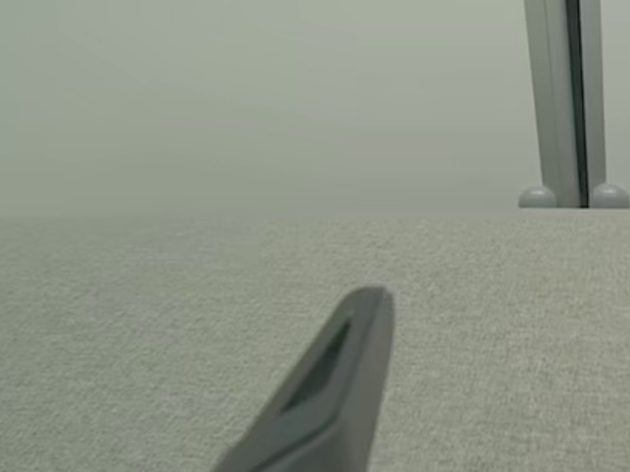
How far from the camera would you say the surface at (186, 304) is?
Approximately 40.4 cm.
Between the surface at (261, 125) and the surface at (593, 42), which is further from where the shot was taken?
The surface at (261, 125).
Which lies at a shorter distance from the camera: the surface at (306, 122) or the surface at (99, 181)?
The surface at (306, 122).
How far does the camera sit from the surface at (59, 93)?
Approximately 90.7 cm.
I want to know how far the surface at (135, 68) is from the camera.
Approximately 84.7 cm.
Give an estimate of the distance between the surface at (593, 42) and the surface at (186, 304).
Approximately 42.6 cm.
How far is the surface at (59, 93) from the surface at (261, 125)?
Approximately 22.9 cm.
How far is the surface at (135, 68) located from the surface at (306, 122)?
Approximately 18.2 cm.
